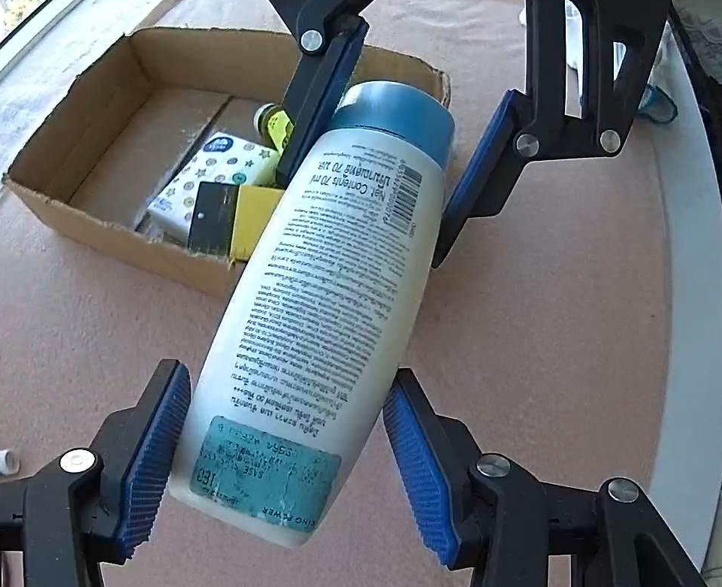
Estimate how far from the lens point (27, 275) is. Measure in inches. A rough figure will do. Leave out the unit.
11

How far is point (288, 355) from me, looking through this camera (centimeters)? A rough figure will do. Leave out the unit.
10

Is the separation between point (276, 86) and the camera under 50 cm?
Yes.

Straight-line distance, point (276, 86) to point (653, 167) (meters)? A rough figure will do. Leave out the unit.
0.30

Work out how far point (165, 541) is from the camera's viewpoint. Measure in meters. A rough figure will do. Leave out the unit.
0.20

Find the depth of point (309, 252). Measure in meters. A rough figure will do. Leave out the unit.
0.11

